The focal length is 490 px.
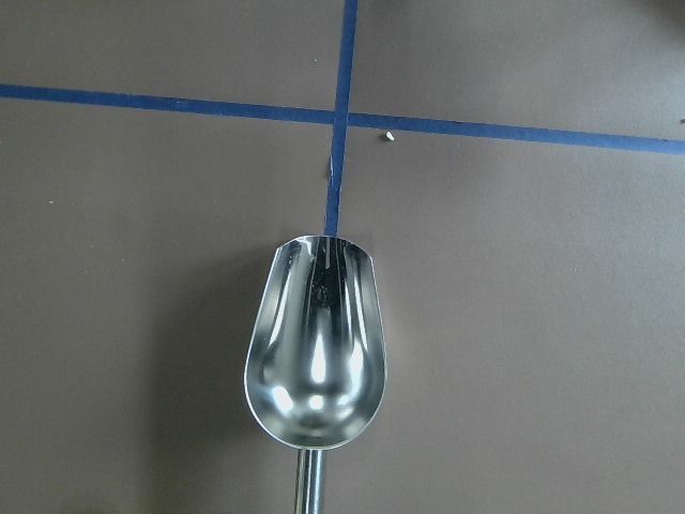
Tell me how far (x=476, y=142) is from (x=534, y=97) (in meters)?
0.055

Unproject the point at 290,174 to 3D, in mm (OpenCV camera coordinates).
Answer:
(-40, -62, 374)

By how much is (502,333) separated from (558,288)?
0.178 feet

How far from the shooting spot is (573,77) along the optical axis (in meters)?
0.371

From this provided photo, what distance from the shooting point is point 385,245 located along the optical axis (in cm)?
37.6

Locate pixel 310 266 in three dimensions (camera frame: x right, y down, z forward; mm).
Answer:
(-24, 8, 363)

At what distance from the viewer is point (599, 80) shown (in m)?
0.371

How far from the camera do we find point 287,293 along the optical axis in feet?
1.170

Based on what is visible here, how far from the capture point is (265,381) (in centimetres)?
34.6

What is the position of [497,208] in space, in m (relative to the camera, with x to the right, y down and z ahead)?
(0.116, -0.036, 0.375)

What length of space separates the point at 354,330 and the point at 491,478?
160 mm

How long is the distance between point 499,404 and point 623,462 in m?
0.107

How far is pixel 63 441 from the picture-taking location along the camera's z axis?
0.381 m

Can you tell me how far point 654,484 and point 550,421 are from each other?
0.096 meters

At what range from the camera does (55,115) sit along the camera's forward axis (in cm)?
37.3

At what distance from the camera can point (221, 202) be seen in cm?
37.5

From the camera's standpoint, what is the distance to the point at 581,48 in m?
0.370

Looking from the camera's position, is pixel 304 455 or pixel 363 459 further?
pixel 363 459

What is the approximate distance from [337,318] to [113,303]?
17.2 centimetres
